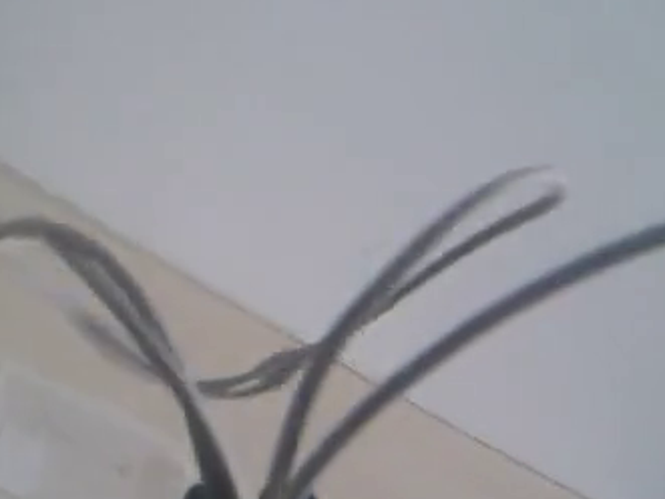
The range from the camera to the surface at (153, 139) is 50.1 cm.
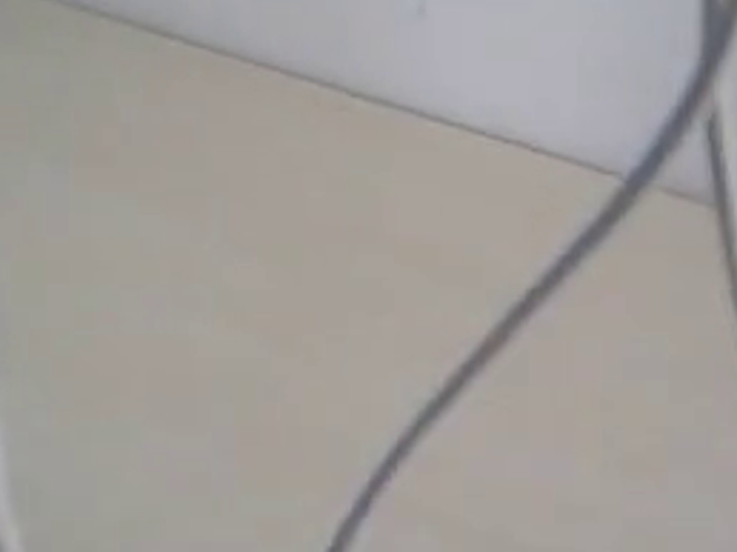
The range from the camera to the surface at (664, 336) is 47.1 cm.
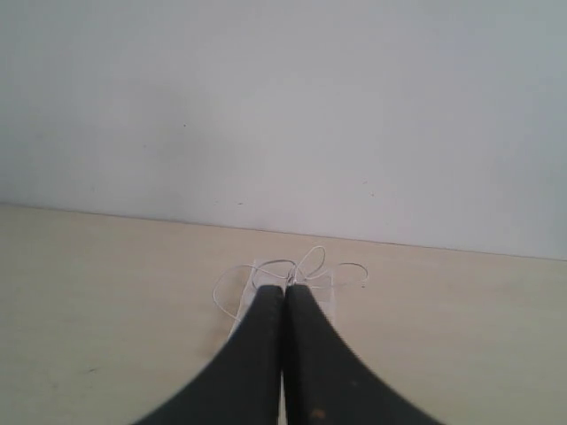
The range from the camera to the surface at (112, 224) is 70.9 cm.
